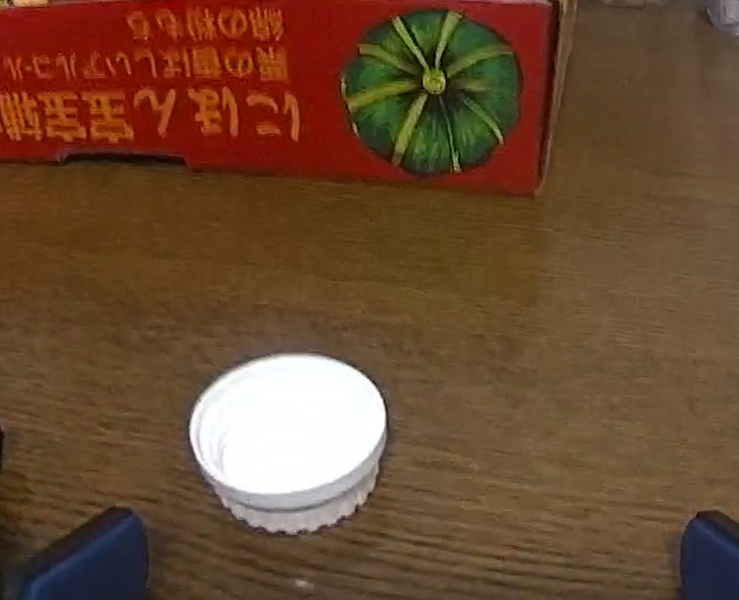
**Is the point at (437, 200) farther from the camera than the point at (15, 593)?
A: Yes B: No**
A

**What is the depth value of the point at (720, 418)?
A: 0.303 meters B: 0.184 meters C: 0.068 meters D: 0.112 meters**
B

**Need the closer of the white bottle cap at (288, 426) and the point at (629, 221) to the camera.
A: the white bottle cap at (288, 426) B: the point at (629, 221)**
A

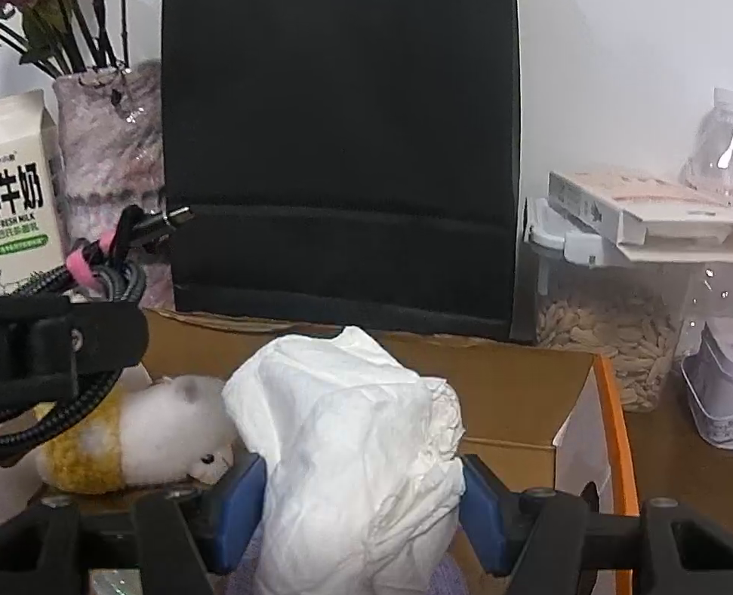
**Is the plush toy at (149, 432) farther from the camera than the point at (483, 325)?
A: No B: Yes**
A

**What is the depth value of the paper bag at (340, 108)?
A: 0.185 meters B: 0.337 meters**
B

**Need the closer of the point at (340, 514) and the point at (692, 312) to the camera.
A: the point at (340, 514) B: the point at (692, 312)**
A

